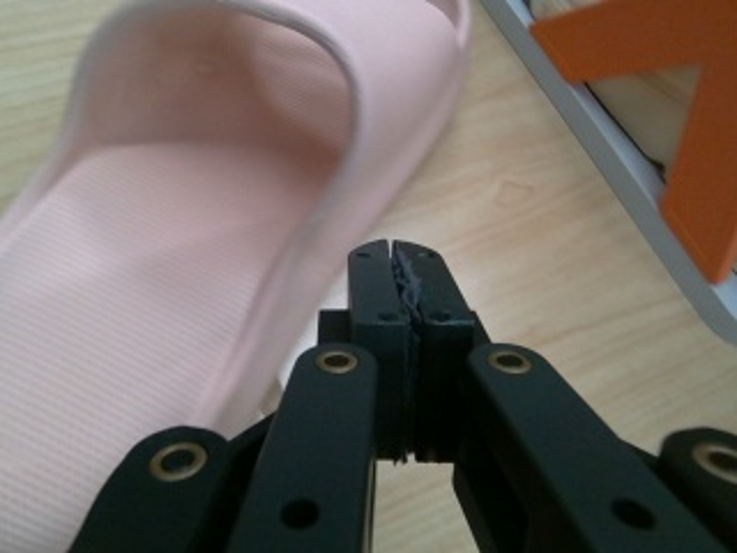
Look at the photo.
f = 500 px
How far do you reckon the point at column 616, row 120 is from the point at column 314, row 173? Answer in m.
0.143
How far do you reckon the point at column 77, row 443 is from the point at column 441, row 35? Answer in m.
0.173
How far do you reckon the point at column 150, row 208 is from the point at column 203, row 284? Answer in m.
0.036
